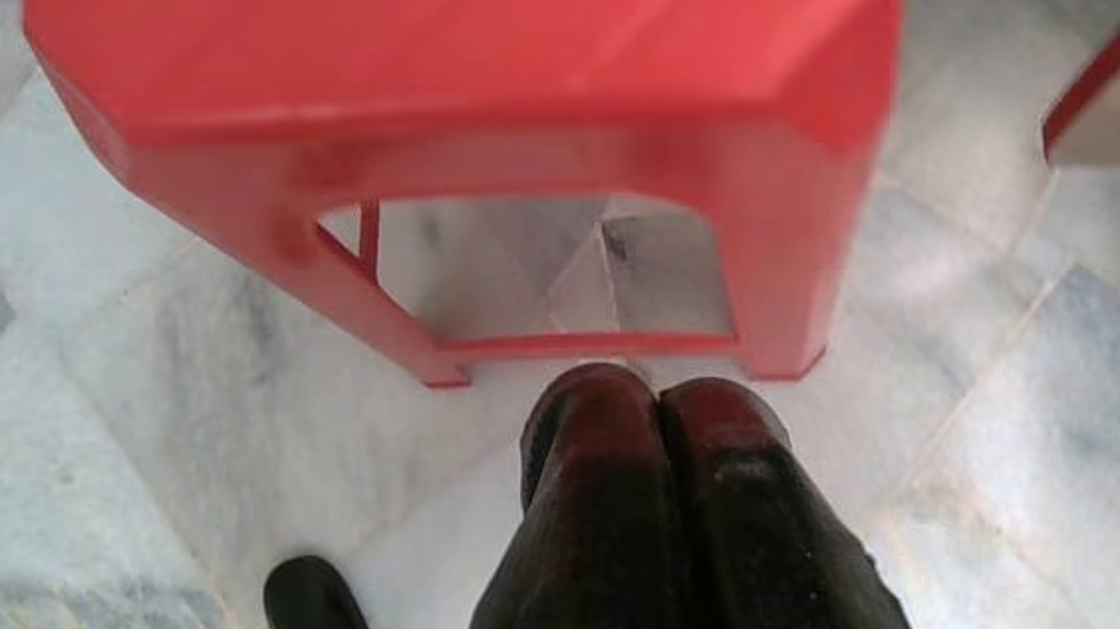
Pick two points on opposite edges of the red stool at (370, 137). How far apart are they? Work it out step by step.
True size ≈ 26.2 cm
Edges: (86, 137), (878, 137)
Size in pixels = 878 - 86 = 792 px
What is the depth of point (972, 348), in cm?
62.4
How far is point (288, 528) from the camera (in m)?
0.661
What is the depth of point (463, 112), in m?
0.219
